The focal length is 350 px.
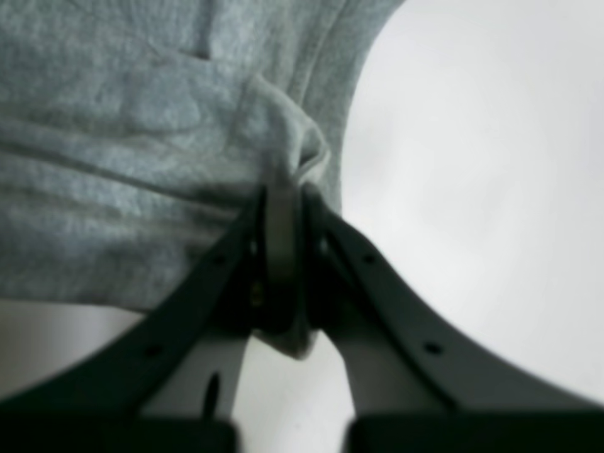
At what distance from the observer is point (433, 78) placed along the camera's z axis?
174 millimetres

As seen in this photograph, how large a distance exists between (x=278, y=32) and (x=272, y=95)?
2.8 cm

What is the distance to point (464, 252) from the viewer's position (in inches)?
7.21

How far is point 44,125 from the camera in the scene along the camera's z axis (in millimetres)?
120

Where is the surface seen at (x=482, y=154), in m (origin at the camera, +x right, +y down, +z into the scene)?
(0.095, -0.038, 0.182)

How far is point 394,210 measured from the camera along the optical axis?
173 millimetres

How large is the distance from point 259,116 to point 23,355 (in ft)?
0.443

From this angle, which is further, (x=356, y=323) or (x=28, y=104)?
(x=28, y=104)

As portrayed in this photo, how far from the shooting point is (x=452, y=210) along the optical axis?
180 mm

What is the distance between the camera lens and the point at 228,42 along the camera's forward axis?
0.129m

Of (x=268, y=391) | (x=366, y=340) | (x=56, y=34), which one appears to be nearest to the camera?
(x=366, y=340)

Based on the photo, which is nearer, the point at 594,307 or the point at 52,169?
the point at 52,169

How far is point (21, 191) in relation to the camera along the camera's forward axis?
118 mm

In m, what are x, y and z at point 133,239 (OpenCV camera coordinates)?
(-0.061, 0.005, 0.124)

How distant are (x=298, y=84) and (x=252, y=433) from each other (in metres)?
0.161

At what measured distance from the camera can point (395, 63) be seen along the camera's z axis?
0.169 meters

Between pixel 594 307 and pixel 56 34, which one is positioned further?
pixel 594 307

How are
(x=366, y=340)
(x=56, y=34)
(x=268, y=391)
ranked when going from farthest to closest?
(x=268, y=391) > (x=56, y=34) > (x=366, y=340)

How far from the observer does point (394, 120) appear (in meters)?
0.171

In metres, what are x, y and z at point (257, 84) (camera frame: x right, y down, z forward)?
(-0.017, -0.054, 0.130)

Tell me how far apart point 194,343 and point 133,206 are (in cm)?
8.3

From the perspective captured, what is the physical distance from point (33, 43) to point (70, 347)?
0.367 ft

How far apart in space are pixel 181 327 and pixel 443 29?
0.186 m
